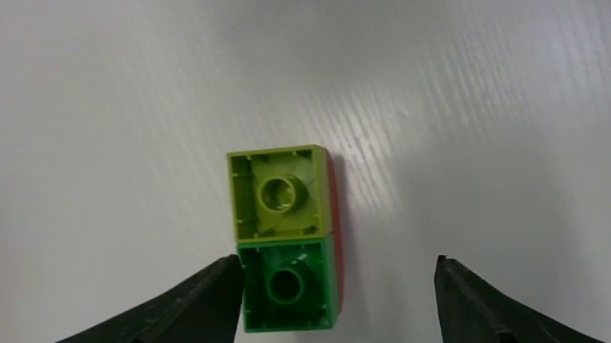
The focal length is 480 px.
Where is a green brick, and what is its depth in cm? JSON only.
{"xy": [290, 296], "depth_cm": 16.6}
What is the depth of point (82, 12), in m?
0.21
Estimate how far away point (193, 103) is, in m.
0.21
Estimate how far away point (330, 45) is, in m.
0.20
